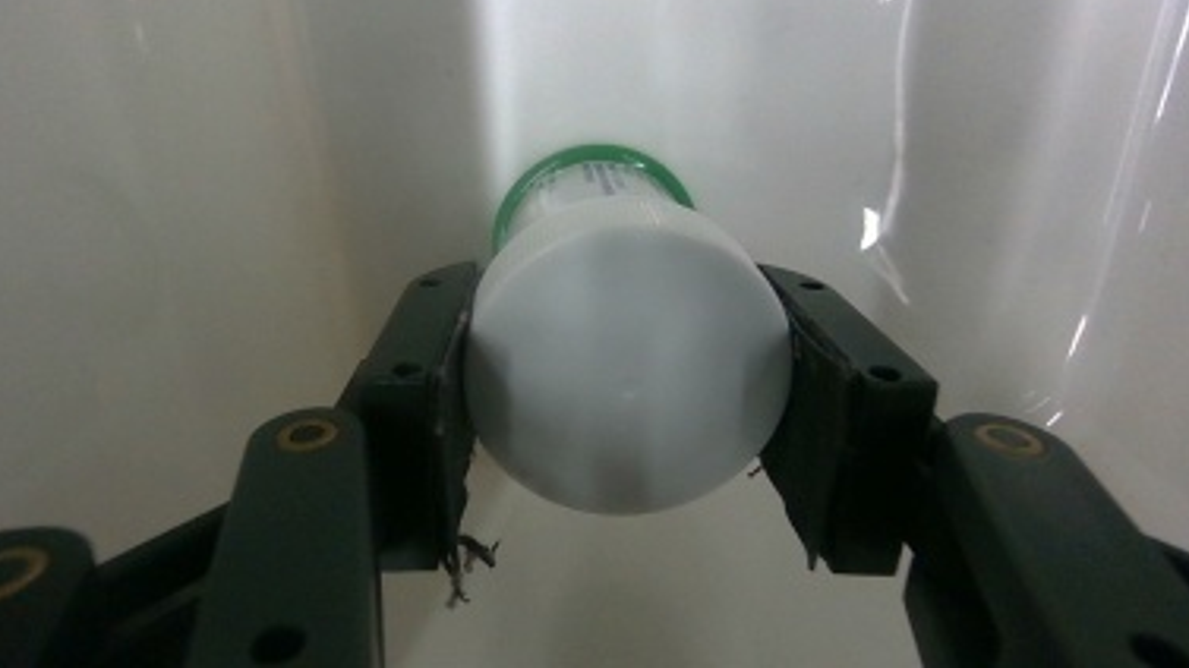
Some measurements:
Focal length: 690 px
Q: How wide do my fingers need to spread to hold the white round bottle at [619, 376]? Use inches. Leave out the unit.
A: 1.5
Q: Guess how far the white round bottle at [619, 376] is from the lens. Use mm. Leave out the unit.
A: 82
